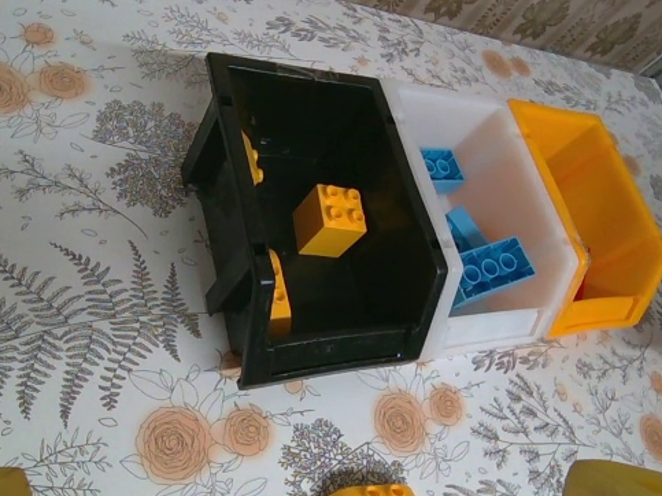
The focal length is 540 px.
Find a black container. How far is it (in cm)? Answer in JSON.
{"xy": [320, 126], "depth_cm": 36.7}
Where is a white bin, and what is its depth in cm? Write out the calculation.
Pixel: (503, 195)
Endpoints: (468, 95), (505, 346)
Apparent size = sqrt((505 - 468)^2 + (346 - 95)^2) = 254 px
Physical size ≈ 18.3 cm
Distance = focal length * physical size / apparent size = 540 * 18.3 / 254 = 38.9 cm
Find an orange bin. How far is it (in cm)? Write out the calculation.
Pixel: (625, 256)
Endpoints: (578, 112), (615, 328)
Apparent size = sqrt((615 - 578)^2 + (328 - 112)^2) = 219 px
Physical size ≈ 18.2 cm
Distance = focal length * physical size / apparent size = 540 * 18.2 / 219 = 44.9 cm
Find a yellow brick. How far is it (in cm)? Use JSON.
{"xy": [329, 217], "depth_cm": 33.3}
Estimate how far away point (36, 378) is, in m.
0.27
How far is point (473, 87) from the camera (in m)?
0.54
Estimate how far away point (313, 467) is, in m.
0.31
